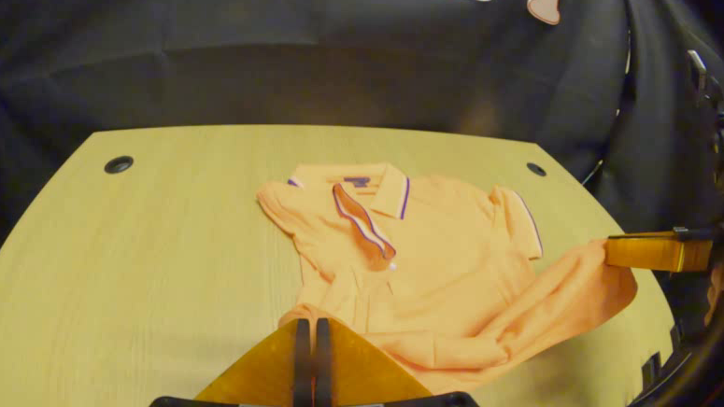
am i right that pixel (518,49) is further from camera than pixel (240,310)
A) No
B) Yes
B
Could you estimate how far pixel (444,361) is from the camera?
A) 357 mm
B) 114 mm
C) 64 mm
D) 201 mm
D
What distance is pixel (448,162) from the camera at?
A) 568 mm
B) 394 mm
A
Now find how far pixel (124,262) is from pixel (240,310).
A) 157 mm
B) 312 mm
A
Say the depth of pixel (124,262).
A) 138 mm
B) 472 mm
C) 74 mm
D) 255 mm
D
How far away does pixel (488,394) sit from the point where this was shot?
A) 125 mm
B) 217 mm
B
